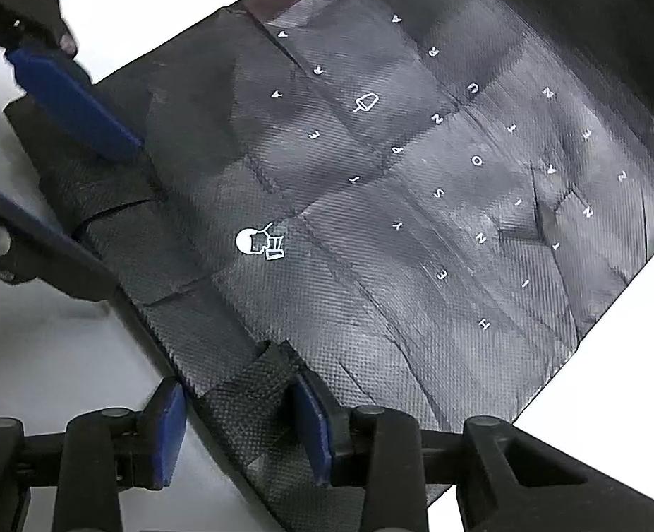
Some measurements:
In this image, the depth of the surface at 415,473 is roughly 7.6 centimeters.
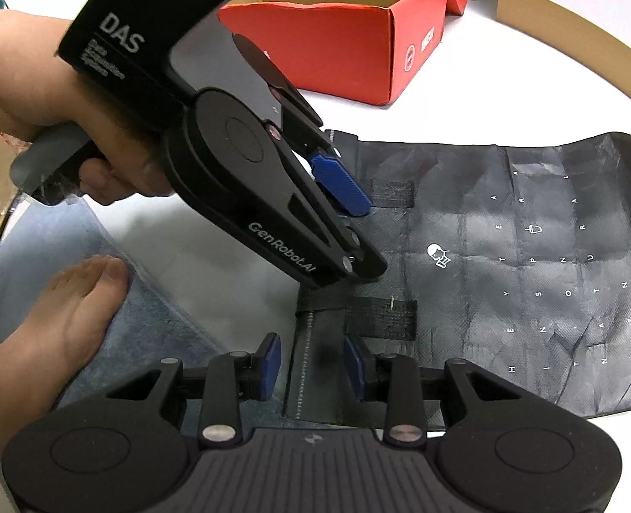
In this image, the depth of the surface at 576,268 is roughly 16.4 centimeters.
